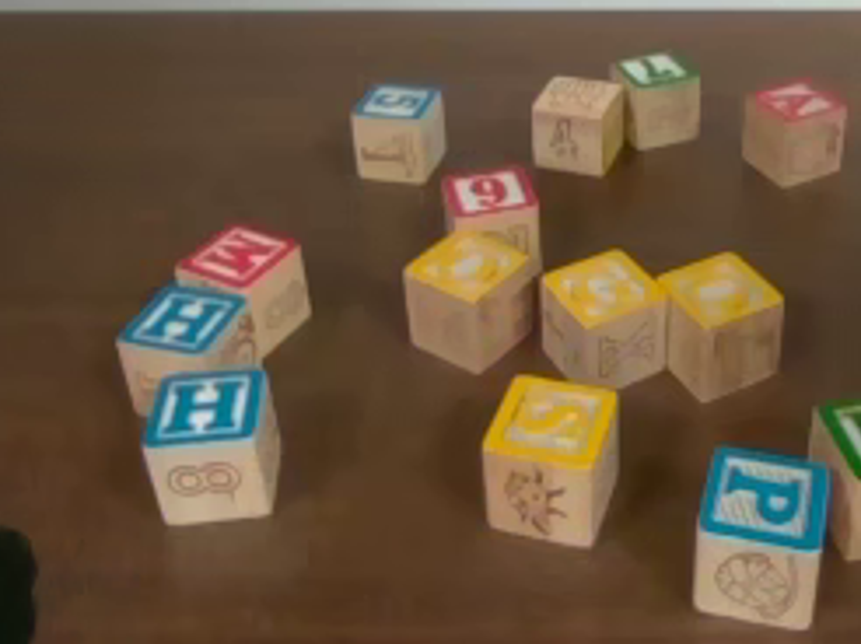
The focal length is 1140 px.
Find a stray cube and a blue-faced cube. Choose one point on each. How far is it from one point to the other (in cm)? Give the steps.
Stray cube: at (764, 516), depth ≈ 27.8 cm
Blue-faced cube: at (211, 425), depth ≈ 30.6 cm
Gap across the image ≈ 14.6 cm
Depth gap = 30.6 - 27.8 = 2.8 cm
Total distance = √(gap across the image² + depth gap²) = √(14.6² + 2.8²) = 14.9 cm
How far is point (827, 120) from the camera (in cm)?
46.0
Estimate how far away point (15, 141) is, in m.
0.510
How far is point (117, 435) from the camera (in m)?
0.347
